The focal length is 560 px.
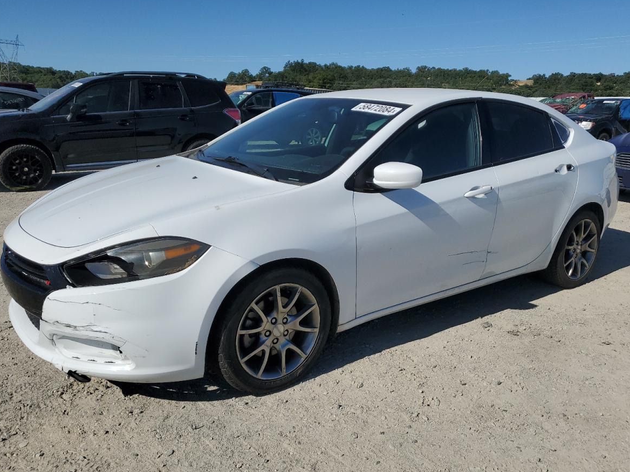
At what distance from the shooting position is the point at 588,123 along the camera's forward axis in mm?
15905

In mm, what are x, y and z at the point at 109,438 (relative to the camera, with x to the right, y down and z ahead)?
(-979, 969, 2691)

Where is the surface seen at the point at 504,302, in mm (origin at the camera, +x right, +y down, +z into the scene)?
(1521, 535, 4511)

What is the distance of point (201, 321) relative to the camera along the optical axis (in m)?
2.72

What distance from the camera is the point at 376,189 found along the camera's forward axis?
3317 millimetres

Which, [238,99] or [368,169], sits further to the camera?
[238,99]

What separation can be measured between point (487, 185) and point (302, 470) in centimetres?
227

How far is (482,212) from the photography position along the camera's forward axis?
12.4ft

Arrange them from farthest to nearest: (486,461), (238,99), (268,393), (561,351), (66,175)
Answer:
1. (238,99)
2. (66,175)
3. (561,351)
4. (268,393)
5. (486,461)

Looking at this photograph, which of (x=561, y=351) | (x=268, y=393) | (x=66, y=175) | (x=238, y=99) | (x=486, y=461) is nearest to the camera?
(x=486, y=461)

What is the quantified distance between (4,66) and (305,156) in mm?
46999

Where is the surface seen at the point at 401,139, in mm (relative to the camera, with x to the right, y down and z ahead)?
(537, -604, 3526)

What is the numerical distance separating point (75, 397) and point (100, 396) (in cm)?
12

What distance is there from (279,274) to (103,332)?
893 millimetres

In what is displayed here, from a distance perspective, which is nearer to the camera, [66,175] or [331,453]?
[331,453]

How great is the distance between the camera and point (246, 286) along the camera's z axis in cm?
283

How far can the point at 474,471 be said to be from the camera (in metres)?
2.54

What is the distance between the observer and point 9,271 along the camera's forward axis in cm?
298

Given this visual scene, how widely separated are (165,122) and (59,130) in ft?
5.21

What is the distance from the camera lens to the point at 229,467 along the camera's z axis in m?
2.53

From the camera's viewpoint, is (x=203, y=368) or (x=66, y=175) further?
(x=66, y=175)

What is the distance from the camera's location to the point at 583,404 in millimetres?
3096

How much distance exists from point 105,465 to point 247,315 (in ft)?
3.10
